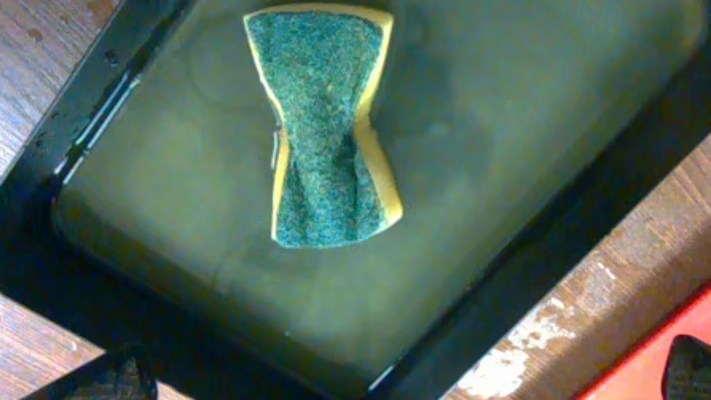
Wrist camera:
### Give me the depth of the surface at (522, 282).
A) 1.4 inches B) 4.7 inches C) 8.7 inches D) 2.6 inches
C

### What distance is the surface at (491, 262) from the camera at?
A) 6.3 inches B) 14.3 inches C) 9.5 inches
C

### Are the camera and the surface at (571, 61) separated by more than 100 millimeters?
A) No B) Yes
B

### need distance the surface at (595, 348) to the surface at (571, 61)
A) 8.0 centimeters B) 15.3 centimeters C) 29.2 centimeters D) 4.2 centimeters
B

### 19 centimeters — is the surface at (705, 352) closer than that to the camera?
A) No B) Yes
B

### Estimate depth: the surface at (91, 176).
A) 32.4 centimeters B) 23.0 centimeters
B

